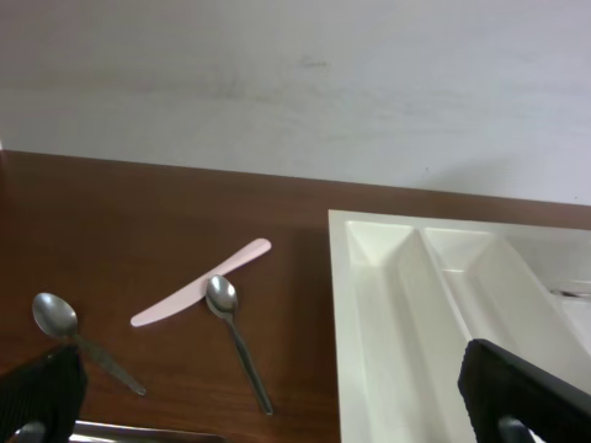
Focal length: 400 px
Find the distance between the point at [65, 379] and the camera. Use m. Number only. 0.086
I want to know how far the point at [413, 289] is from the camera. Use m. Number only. 0.390
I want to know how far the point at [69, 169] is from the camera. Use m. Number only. 0.599
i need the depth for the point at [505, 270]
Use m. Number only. 0.389
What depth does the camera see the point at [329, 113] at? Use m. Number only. 0.577
